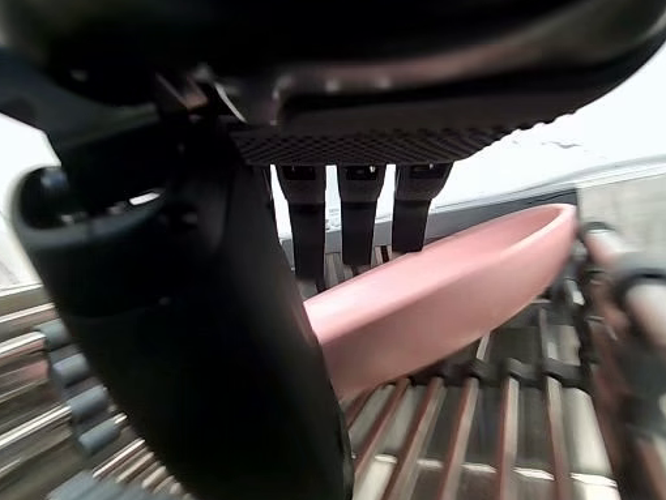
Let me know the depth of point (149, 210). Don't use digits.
five centimetres

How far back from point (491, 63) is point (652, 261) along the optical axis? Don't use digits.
six centimetres

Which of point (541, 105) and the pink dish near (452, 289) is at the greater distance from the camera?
the pink dish near (452, 289)

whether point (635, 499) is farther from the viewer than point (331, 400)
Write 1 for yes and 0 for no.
1

